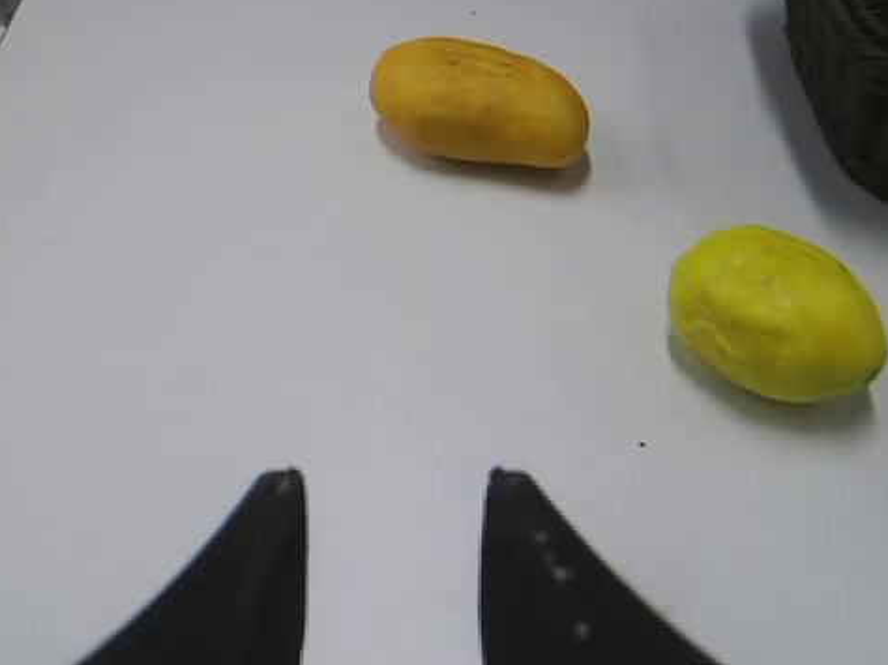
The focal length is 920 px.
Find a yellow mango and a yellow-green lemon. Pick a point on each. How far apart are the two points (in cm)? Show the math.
Yellow mango: pixel (480, 103), depth ≈ 41.6 cm
Yellow-green lemon: pixel (778, 313), depth ≈ 32.5 cm
Difference across the image ≈ 13.1 cm
Depth difference = 41.6 - 32.5 = 9.1 cm
Total distance = sqrt(difference across the image^2 + depth difference^2) = sqrt(13.1^2 + 9.1^2) = 16.0 cm
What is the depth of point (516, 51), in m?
0.496
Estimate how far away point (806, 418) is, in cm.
35.4
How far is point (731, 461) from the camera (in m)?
0.346
